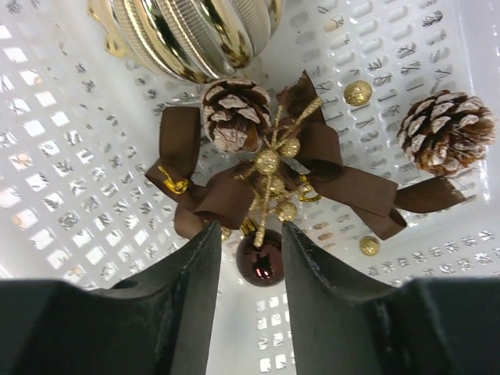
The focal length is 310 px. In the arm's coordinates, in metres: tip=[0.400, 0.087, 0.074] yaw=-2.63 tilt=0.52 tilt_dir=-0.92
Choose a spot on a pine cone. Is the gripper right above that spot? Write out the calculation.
Pine cone: pixel (447, 132)
Where the gripper would land: (252, 212)
Offset right in the image ≈ 0.094 m
Offset up in the image ≈ 0.045 m
Image right, in the arm's axes = (cos(yaw), sin(yaw)) = (cos(-2.63), sin(-2.63)) = (-0.872, -0.490)
Image up, in the arm's axes = (-sin(yaw), cos(yaw)) = (0.490, -0.872)
Move = offset right × image right + offset up × image up = 0.094 × (-0.872, -0.490) + 0.045 × (0.490, -0.872) = (-0.060, -0.085) m
New position = tip + move = (0.400, 0.087) + (-0.060, -0.085) = (0.340, 0.002) m
Distance to move = √((-0.060)² + (-0.085)²) = 0.104 m
Lined up (within 0.02 m)? 0.104 ≥ 0.02, so no
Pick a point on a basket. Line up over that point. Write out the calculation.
Basket: pixel (83, 220)
Where the gripper would land: (252, 212)
Offset right in the image ≈ -0.078 m
Offset up in the image ≈ 0.007 m, ignoring height (the point only appears below the landing spot because of the viewpoint)
Image right, in the arm's axes = (cos(yaw), sin(yaw)) = (cos(-2.63), sin(-2.63)) = (-0.872, -0.490)
Image up, in the arm's axes = (-sin(yaw), cos(yaw)) = (0.490, -0.872)
Move = offset right × image right + offset up × image up = -0.078 × (-0.872, -0.490) + 0.007 × (0.490, -0.872) = (0.071, 0.032) m
New position = tip + move = (0.400, 0.087) + (0.071, 0.032) = (0.471, 0.119) m
Distance to move = √(0.071² + 0.032²) = 0.078 m
Lined up already (within 0.02 m)? 0.078 ≥ 0.02, so no
